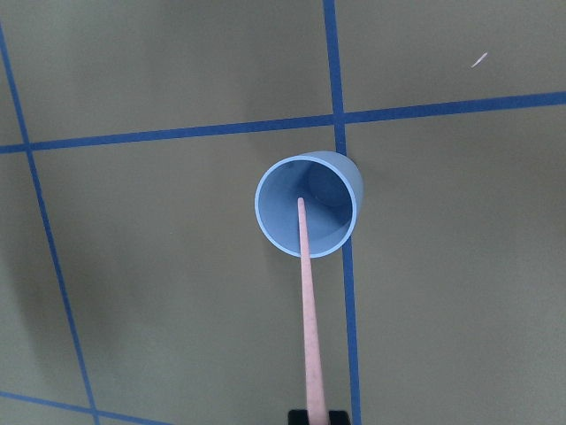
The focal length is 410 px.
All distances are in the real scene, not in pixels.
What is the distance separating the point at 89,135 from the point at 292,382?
14.84 inches

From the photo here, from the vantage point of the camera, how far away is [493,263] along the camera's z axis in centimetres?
37.4

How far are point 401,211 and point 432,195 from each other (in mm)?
31

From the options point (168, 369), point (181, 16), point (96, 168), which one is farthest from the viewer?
point (168, 369)

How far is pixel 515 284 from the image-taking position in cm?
37.2

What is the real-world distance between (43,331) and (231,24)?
1.694 feet

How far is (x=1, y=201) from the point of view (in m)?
0.56

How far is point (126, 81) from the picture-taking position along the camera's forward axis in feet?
1.46

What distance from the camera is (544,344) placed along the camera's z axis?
1.241 ft

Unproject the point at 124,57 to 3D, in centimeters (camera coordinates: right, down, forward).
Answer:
(-17.2, -16.5, 44.0)

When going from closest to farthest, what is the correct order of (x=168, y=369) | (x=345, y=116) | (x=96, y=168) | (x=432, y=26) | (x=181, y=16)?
1. (x=432, y=26)
2. (x=345, y=116)
3. (x=181, y=16)
4. (x=96, y=168)
5. (x=168, y=369)

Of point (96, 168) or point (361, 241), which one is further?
point (96, 168)

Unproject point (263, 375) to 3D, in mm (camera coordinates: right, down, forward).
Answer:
(-24, 199, 494)

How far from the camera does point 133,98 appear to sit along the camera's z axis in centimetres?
44.9

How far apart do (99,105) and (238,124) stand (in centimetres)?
17.4

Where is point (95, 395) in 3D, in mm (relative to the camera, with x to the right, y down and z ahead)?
(-281, 274, 606)

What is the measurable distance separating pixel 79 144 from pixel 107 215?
0.298 ft

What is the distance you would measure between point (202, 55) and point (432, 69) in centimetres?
22.0

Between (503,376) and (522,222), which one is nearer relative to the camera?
(522,222)

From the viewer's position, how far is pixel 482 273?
0.38 metres

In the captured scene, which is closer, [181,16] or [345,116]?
[345,116]

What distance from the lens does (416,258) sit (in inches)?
15.57

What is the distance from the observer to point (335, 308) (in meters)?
0.44
